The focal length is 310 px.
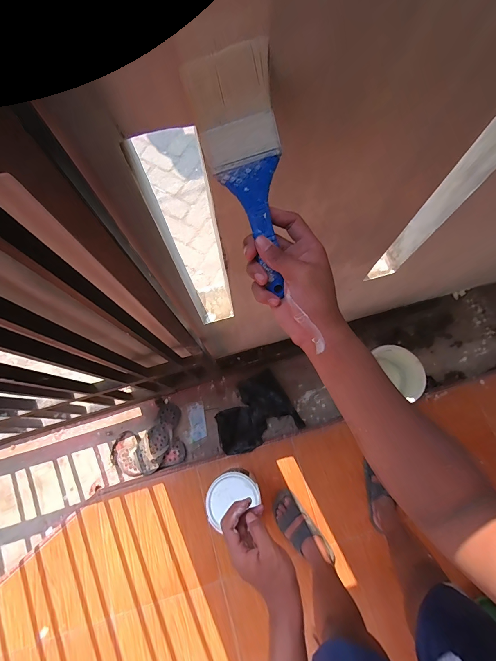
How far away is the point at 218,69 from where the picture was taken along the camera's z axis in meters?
0.264

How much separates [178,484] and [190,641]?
49.0 centimetres

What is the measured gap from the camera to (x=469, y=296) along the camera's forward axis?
1.432 metres

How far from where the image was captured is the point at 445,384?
4.246 ft

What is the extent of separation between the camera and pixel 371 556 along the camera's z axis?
3.724ft

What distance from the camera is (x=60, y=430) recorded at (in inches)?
51.60

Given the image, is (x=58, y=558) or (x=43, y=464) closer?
(x=58, y=558)

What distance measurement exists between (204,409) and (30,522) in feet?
2.634

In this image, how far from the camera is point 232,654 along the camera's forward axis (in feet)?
3.414

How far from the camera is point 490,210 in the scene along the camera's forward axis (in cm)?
142.2

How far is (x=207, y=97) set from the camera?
0.274 metres

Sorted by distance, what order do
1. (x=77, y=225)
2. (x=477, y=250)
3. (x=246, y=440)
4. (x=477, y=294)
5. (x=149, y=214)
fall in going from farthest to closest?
(x=477, y=250) > (x=477, y=294) > (x=246, y=440) > (x=149, y=214) > (x=77, y=225)

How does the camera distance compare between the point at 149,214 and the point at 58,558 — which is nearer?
the point at 149,214

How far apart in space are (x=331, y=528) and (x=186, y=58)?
1.391 metres

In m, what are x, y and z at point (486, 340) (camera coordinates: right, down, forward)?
(1.052, 0.046, 1.357)

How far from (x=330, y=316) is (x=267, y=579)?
1.186 feet

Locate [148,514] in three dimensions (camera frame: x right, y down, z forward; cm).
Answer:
(-38.0, 70.1, 117.4)

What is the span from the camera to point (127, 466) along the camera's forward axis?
1.249 m

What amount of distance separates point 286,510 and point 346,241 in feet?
3.243

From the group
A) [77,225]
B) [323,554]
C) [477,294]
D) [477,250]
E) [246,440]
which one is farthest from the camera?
[477,250]

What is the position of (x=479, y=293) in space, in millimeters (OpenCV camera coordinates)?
(1070, -173, 1424)

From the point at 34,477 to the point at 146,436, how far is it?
494 mm

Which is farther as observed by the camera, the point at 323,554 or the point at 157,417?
the point at 157,417
